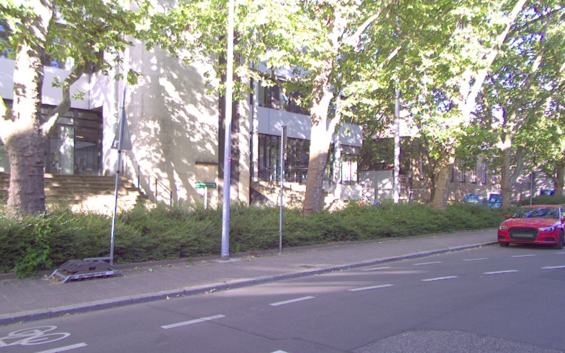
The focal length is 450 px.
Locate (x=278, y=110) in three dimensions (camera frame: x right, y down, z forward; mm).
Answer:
(-348, -4307, 31211)

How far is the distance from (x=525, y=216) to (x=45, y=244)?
51.0ft

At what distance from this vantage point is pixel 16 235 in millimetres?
7194

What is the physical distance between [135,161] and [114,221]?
9.65m

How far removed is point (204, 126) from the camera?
20359 millimetres

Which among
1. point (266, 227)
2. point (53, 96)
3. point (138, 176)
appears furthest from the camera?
point (53, 96)

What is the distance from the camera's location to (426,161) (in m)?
43.5

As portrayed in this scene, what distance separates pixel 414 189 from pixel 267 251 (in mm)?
41562

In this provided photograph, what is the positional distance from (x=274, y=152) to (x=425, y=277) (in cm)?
2450

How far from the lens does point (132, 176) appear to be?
18.5 metres

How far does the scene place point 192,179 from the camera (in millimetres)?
19812

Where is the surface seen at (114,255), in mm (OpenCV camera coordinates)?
(-3364, 1522, 8650)

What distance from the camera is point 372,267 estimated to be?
10732mm

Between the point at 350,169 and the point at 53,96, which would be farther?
the point at 350,169

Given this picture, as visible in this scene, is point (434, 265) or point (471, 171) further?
point (471, 171)

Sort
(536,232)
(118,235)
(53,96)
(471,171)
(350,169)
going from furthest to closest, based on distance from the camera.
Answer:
(471,171), (350,169), (53,96), (536,232), (118,235)

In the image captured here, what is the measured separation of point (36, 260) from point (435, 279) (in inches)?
289

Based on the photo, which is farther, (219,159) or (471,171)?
(471,171)

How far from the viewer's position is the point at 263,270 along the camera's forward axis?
9.26 metres

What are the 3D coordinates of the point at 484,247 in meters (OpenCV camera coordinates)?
(6.41, 2.22, 15.63)

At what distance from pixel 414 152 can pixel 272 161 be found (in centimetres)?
1952

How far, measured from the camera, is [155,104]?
1864 cm

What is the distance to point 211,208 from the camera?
12471 millimetres
